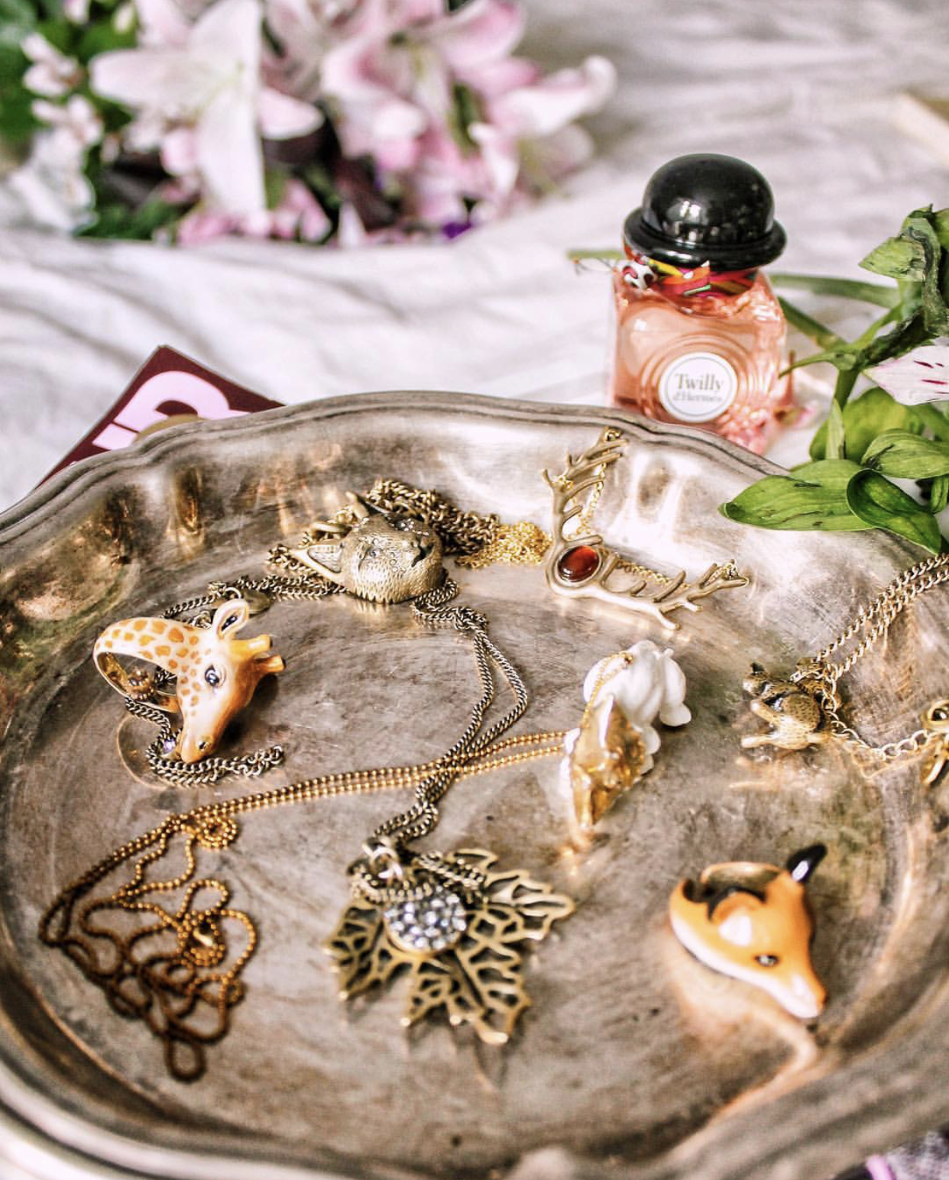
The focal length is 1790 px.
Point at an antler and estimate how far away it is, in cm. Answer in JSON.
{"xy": [598, 560], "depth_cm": 48.5}
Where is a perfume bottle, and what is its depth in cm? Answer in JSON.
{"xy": [701, 303], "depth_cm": 51.1}
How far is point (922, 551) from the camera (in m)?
0.455
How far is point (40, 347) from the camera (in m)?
0.606
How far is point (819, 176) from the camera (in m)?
0.714
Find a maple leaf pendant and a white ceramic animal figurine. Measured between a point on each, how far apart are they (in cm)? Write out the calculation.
Maple leaf pendant: at (451, 943), depth ≈ 39.8 cm
White ceramic animal figurine: at (620, 727), depth ≈ 41.9 cm
Offset in the image plane ≈ 6.1 cm
Depth offset = 41.9 - 39.8 = 2.1 cm
Distance = √(offset in the image plane² + depth offset²) = √(6.1² + 2.1²) = 6.5 cm
